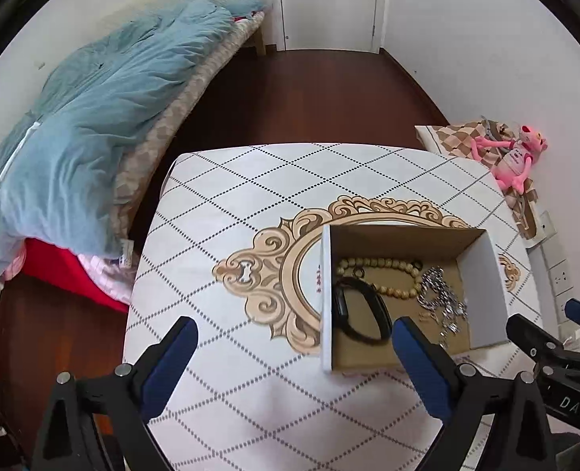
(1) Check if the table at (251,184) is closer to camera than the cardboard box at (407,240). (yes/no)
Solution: no
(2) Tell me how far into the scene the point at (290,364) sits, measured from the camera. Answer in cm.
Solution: roughly 21.5 cm
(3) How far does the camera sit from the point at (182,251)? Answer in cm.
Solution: roughly 28.5 cm
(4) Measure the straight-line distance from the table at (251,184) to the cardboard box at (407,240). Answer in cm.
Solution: roughly 21.4 cm
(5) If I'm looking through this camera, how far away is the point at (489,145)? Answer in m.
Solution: roughly 0.599 m
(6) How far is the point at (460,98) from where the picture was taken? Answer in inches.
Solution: roughly 33.2 in
